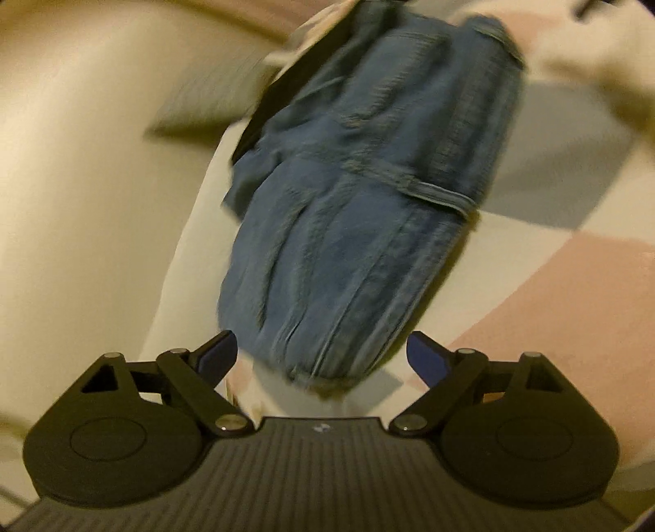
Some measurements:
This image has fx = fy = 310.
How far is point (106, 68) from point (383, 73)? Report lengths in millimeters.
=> ~1331 millimeters
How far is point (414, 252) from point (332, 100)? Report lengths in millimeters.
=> ~212 millimeters
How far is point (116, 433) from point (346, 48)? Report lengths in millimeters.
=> ~378 millimeters
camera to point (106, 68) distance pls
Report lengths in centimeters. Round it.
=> ~85 centimeters
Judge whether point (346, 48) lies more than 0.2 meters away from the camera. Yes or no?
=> yes
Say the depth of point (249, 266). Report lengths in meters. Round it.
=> ~0.29 meters
